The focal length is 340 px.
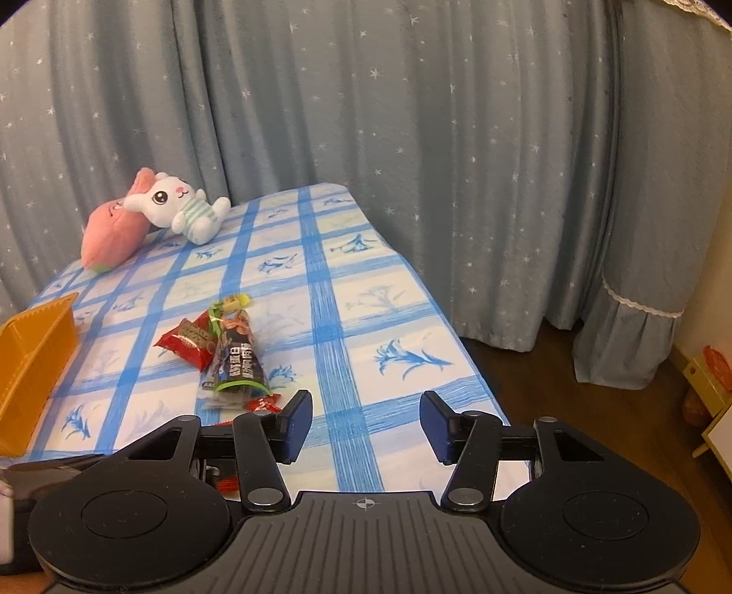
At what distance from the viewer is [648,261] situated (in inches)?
30.47

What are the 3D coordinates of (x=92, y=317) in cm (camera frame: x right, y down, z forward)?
(-44.0, 0.2, 42.3)

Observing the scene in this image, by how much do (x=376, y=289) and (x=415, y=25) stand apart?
744mm

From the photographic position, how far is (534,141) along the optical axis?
0.82 m

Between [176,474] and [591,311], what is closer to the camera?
[176,474]

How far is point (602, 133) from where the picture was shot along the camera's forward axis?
2.621ft

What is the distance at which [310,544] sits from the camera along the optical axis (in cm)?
4.5

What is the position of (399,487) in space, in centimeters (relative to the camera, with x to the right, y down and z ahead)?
(2.2, 10.9, 19.8)

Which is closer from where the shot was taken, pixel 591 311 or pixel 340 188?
pixel 340 188

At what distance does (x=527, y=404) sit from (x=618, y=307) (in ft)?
1.54

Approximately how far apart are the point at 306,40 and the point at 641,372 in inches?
59.64

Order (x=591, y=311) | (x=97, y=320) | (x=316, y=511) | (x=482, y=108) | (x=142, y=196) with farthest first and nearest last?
(x=591, y=311) > (x=482, y=108) > (x=142, y=196) > (x=97, y=320) > (x=316, y=511)

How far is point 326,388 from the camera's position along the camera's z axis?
0.28 m

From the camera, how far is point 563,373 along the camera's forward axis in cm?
116.3

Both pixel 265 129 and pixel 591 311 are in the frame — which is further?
pixel 591 311

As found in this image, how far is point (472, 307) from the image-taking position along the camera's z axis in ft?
4.01

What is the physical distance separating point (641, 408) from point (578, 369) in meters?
0.32

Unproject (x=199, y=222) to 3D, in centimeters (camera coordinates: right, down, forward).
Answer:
(-28.8, -16.3, 53.2)

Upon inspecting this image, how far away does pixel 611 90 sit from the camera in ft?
2.30

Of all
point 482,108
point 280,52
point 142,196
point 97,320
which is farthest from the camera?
point 482,108

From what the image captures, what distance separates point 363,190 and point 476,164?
36.1 cm

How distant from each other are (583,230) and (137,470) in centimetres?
131.2

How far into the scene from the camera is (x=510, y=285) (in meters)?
1.13
